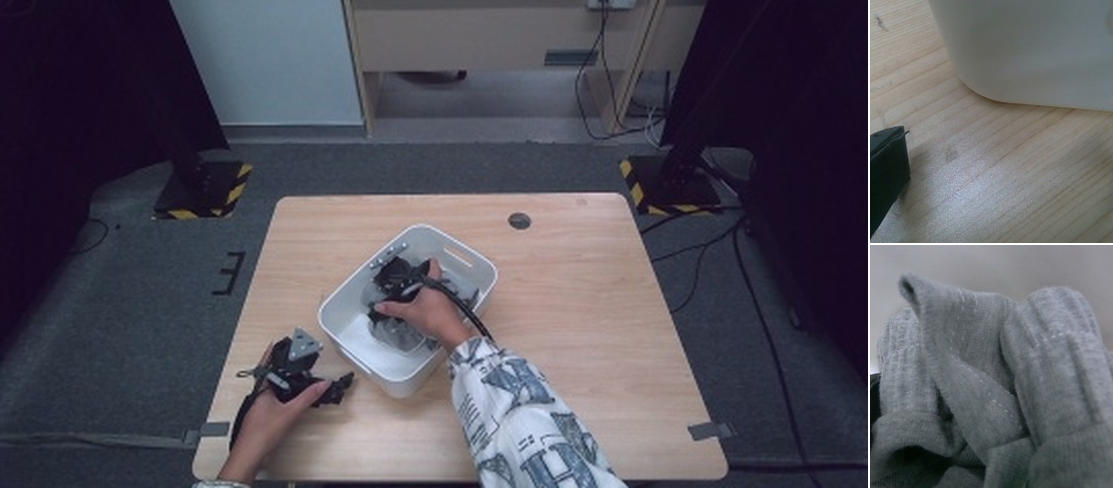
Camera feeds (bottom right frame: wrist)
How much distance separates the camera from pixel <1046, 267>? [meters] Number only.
0.169
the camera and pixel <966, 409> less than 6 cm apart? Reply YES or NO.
NO
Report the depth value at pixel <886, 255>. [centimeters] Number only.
15.3
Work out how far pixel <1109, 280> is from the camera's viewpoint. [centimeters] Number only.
17.5
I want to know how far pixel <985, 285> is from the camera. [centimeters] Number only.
16.3
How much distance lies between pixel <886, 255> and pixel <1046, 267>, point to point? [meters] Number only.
0.119
